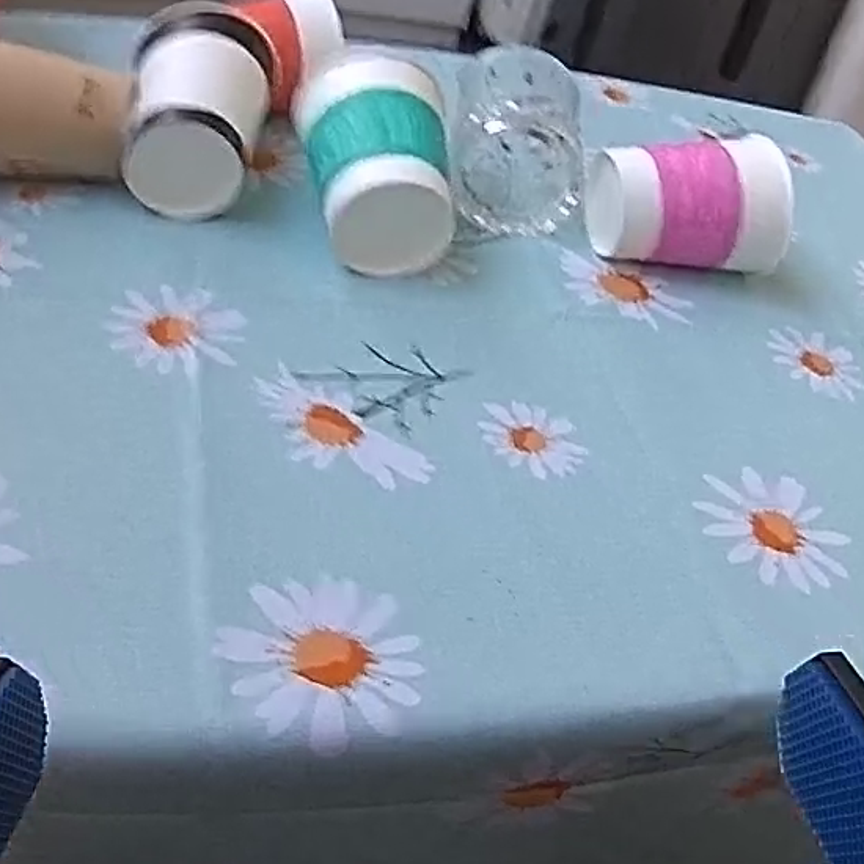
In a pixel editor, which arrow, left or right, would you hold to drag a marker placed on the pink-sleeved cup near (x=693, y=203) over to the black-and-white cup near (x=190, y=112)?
left
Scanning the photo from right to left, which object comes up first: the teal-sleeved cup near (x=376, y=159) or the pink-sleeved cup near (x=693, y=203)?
the pink-sleeved cup
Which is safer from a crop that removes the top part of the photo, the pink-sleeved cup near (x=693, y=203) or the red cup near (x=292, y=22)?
the pink-sleeved cup
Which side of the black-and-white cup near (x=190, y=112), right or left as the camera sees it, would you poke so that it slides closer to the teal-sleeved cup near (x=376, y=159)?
left
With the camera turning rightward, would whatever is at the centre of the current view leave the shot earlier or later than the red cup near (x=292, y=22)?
later
